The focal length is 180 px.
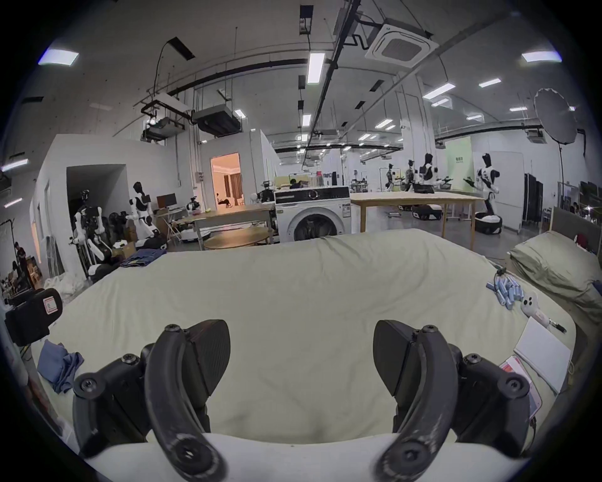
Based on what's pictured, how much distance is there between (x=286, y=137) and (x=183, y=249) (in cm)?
716.3

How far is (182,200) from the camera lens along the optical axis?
5149 mm

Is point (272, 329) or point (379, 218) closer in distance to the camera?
point (272, 329)

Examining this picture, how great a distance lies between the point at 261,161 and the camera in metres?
5.786

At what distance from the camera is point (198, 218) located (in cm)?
142.0

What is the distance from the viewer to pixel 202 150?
5395 millimetres

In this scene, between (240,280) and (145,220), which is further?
(145,220)

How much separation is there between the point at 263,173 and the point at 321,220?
5237mm

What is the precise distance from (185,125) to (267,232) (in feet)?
19.194

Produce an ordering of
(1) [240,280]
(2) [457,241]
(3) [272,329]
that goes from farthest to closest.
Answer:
(2) [457,241] → (1) [240,280] → (3) [272,329]

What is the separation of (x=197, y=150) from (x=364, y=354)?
7126 mm

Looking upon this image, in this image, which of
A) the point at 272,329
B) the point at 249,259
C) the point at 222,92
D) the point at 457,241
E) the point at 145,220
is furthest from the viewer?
the point at 222,92

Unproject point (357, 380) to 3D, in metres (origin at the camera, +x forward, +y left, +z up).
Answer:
(0.223, -0.093, -0.227)

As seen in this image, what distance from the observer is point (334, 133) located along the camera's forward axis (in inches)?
292.81

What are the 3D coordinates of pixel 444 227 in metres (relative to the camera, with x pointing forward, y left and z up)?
(2.046, -2.090, 0.197)

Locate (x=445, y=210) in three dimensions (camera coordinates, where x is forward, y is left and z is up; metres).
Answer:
(1.956, -2.047, 0.439)

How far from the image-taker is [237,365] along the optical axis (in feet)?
0.883

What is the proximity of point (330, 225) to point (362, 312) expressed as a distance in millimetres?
1079

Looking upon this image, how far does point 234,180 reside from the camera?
21.573 feet

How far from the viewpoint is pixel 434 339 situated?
0.202 feet

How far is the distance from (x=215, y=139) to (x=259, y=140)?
168.4 centimetres

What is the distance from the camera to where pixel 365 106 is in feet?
23.748

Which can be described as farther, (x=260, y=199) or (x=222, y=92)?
(x=222, y=92)
